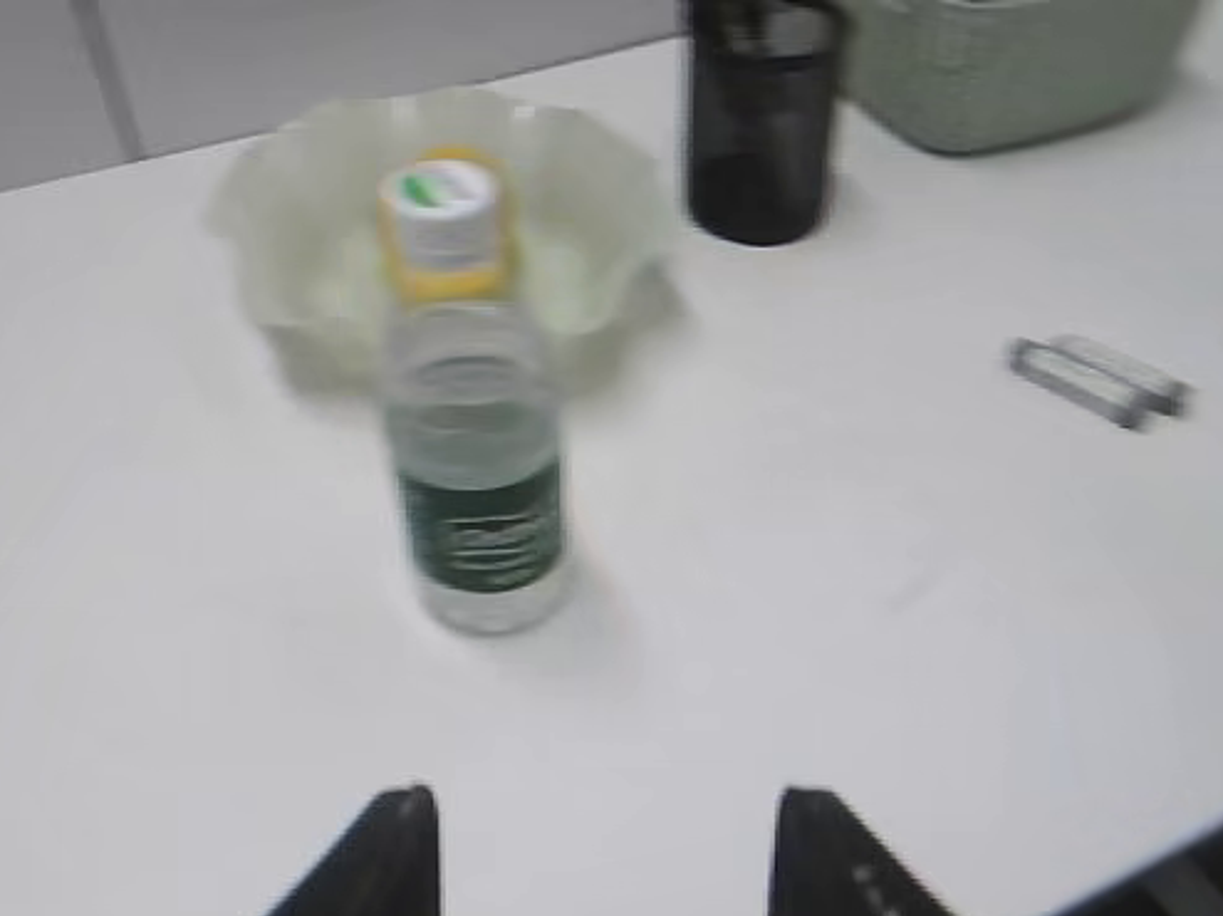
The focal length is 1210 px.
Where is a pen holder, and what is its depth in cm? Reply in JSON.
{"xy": [766, 149], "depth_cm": 58.9}
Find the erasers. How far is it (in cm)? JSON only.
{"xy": [1100, 377], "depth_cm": 54.5}
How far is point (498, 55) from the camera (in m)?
0.740
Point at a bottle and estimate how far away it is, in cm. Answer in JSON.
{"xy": [481, 446], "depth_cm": 37.9}
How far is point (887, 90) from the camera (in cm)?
68.5
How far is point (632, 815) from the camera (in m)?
0.394
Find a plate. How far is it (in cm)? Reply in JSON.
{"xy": [315, 224], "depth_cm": 59.3}
